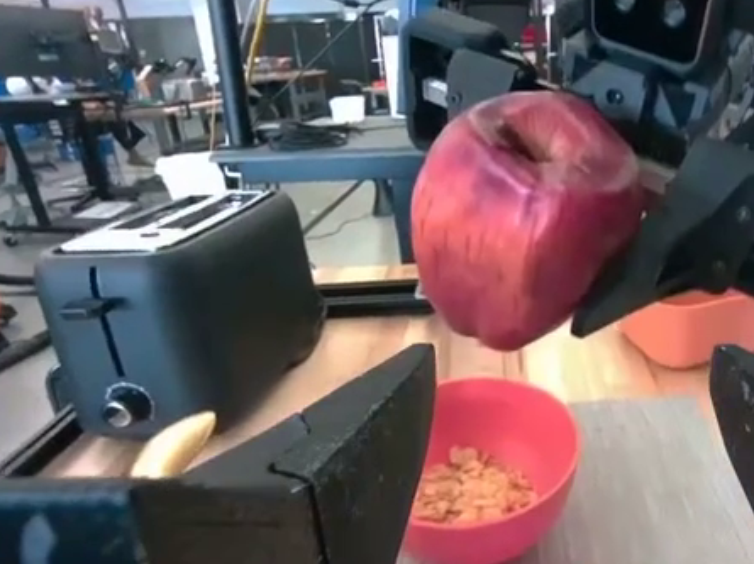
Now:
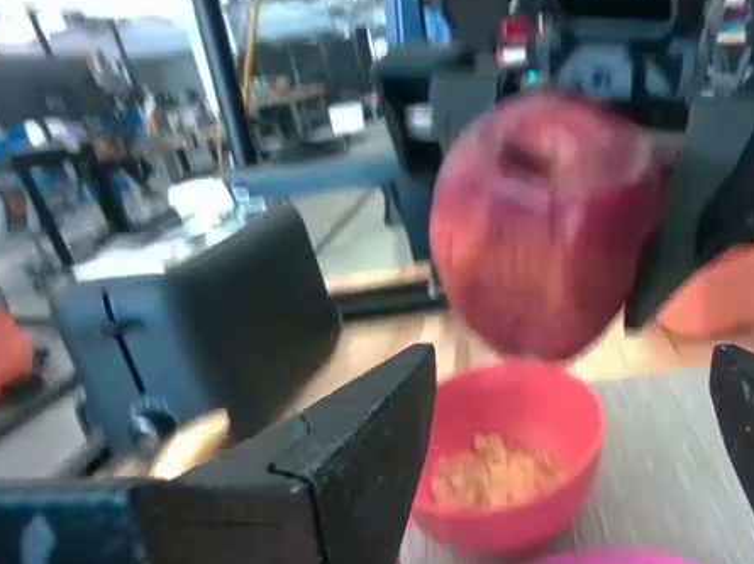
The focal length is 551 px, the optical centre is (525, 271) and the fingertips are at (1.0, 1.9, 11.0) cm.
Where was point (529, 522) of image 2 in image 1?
[499, 540]
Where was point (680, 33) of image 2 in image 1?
[695, 78]
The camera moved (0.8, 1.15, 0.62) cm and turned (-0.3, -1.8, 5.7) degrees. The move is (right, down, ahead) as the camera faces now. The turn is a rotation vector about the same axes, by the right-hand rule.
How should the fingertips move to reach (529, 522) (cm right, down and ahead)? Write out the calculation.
Match in image 1: (499, 540)
Lens distortion: small
Corrected for the turn = (499, 540) rotated by (0.3, 1.8, -5.7) degrees = (543, 537)
Parallax in y = 537 - 522 = 15 px
Pixels from centre = 537 - 271 = 266 px
Depth = (focal length * move down - pixels from centre * move ahead) / parallax = (551 * 1.15 - 266 * 0.62) / 15 = (633.65 - 164.92) / 15 = 468.73 / 15 = 31.2 cm
Right of the camera = (x - centre x) * depth / focal length = (529 - 525) * 31.2 / 551 = 0.2 cm
Down from the camera = (y - centre y) * depth / focal length = (522 - 271) * 31.2 / 551 = 14.2 cm
Offset = (right, down, depth) - fingertips = (0.2, 14.2, 31.2) - (1.0, 1.9, 11.0) = (-0.8, 12.3, 20.2) cm
Between the fingers? no
